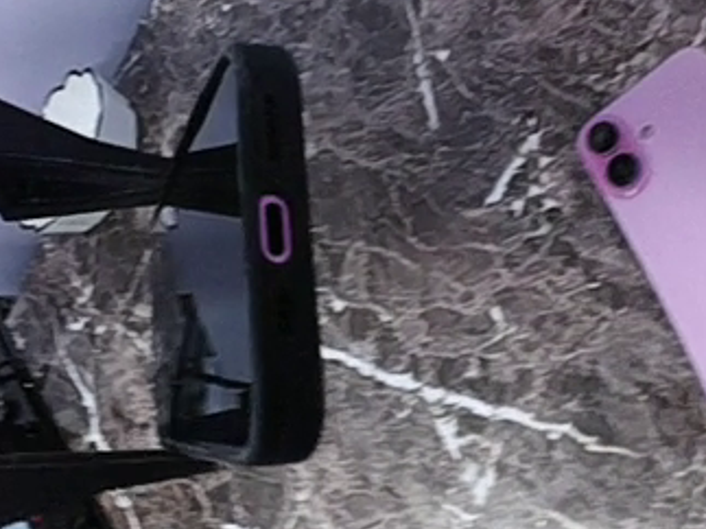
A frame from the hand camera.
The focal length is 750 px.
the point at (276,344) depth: 10.9 cm
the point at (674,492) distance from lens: 25.0 cm
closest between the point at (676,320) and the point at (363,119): the point at (676,320)
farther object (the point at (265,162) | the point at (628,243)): the point at (628,243)
